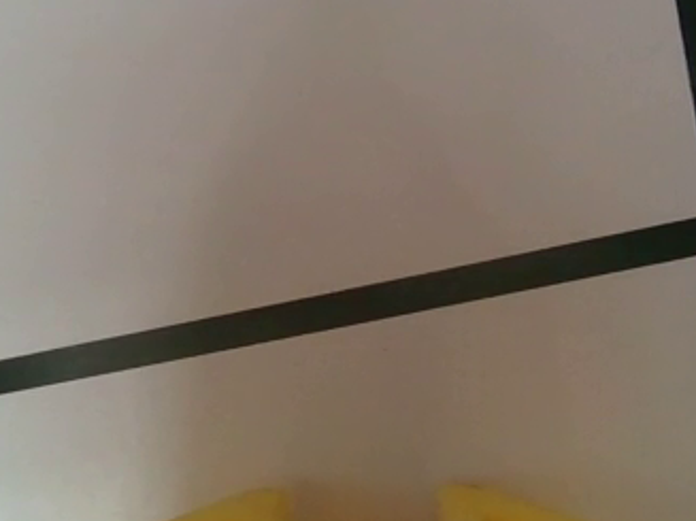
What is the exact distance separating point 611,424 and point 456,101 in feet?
0.126

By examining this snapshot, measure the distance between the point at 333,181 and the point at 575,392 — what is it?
34mm

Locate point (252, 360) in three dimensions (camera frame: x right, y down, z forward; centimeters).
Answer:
(-1.1, 1.1, 9.4)

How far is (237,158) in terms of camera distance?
3.51 inches

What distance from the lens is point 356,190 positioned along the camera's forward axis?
0.089m

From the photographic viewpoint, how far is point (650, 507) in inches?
3.66

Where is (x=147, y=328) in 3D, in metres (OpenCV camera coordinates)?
(-0.022, 0.008, 0.094)

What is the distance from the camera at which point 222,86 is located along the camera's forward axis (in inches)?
3.46

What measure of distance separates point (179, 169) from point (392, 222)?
0.024m

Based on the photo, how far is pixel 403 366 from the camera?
9.2 cm

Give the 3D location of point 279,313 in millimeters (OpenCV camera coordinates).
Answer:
(-7, 6, 92)

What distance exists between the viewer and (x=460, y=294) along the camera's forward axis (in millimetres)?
90

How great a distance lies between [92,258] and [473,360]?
0.043 m

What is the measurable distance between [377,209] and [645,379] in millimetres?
34

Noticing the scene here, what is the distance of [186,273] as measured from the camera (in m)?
0.092

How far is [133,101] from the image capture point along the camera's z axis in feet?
0.292

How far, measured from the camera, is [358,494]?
96 millimetres

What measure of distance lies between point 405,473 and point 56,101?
56mm
